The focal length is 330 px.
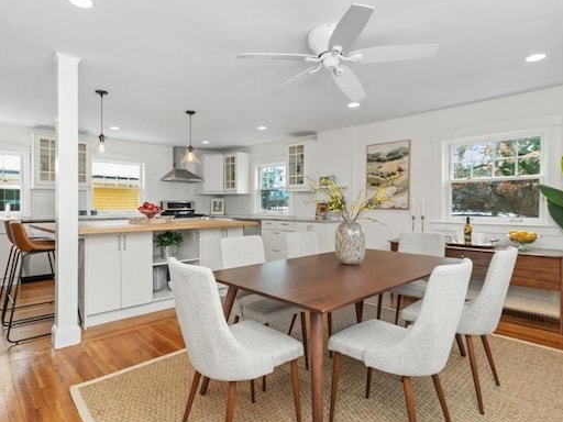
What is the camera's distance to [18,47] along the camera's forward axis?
7.84 ft

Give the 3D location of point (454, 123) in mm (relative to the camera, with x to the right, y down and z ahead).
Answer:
(2111, -1078, 4137)

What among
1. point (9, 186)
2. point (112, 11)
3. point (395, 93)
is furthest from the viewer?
point (9, 186)

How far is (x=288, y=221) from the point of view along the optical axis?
225 inches

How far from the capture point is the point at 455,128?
162 inches

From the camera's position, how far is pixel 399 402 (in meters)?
2.02

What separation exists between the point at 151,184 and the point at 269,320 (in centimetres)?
513

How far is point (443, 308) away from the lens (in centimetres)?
149

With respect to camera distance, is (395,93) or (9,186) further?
(9,186)

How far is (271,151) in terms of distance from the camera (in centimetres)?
643

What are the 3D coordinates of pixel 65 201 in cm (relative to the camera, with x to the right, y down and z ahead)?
(-176, -8, 256)

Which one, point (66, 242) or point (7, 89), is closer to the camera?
point (66, 242)

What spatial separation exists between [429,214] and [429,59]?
2.20 m

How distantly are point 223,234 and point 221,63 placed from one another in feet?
6.91

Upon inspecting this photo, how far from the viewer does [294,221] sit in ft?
18.5

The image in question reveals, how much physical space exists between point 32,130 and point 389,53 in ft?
18.0

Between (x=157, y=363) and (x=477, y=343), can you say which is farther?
(x=477, y=343)

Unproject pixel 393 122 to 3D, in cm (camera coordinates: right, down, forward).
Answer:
(155, -125, 469)

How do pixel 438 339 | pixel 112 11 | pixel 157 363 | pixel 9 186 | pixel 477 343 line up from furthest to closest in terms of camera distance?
1. pixel 9 186
2. pixel 477 343
3. pixel 157 363
4. pixel 112 11
5. pixel 438 339

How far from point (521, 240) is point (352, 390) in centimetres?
254

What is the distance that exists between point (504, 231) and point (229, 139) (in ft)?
14.5

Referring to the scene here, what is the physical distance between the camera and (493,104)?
3.86 metres

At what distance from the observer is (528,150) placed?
12.3 feet
